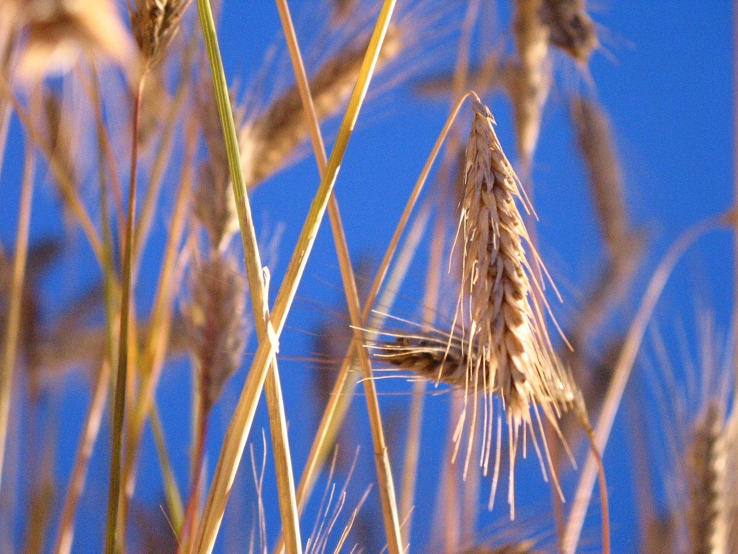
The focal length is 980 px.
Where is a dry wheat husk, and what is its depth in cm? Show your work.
Position in the image: (503, 279)
Edge pixels: (474, 103), (524, 418)
Apparent size = sqrt((524 - 474)^2 + (418 - 103)^2) = 319 px
Real size ≈ 8.0 cm
Depth = focal length * real size / apparent size = 980 * 8.0 / 319 = 24.6 cm
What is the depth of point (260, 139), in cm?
35.0
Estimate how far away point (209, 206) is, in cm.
32.7
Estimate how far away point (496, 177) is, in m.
0.245
